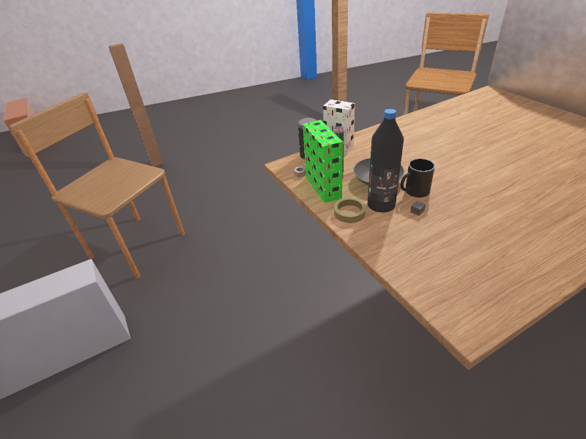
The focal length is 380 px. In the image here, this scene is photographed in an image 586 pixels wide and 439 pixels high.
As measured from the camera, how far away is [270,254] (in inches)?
85.11

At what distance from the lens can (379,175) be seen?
3.596ft

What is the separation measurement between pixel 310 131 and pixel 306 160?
0.446ft

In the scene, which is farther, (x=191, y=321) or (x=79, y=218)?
(x=79, y=218)

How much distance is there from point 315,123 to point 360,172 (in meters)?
0.243

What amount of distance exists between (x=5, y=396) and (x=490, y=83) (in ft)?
8.595

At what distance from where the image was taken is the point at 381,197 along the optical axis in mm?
1142

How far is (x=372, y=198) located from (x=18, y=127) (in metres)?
1.640

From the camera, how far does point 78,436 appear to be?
1.469 m

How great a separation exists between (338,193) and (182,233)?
139.6cm

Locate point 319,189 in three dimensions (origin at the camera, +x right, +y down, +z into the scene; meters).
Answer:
(0.085, -0.098, 1.250)

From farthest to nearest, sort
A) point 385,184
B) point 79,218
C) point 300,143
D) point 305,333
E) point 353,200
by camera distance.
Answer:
point 79,218
point 305,333
point 300,143
point 353,200
point 385,184

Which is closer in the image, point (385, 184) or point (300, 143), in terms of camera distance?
point (385, 184)

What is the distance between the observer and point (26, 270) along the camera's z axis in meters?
2.211

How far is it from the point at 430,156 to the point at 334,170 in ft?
1.493

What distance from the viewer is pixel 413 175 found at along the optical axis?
118.3 centimetres

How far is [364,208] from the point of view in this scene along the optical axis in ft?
3.811

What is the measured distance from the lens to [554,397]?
145.2 centimetres

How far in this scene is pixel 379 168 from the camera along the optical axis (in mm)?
1085

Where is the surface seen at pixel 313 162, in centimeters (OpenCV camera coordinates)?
(6.5, -18.4, 123.2)

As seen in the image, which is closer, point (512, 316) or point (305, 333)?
point (512, 316)

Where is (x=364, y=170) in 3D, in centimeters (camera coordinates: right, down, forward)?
(25.3, -17.5, 134.4)

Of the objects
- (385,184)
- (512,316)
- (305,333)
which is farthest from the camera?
(305,333)
